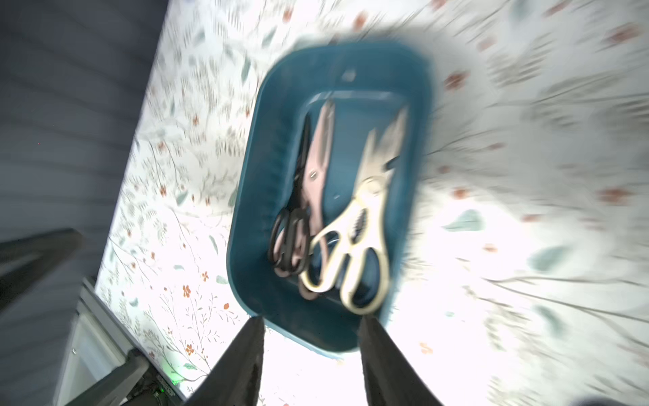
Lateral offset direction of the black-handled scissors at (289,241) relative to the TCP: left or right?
left
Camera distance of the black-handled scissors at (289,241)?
24.6 centimeters
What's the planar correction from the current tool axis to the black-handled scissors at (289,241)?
left by 2.9 centimeters, then down by 6.1 centimeters
